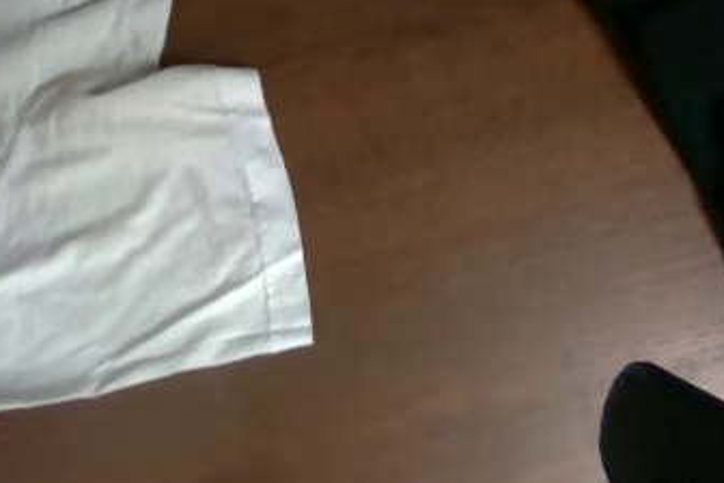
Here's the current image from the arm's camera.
What's the distance between the gripper's fingertips and the sleeve @ 177,229? -> 27.2 cm.
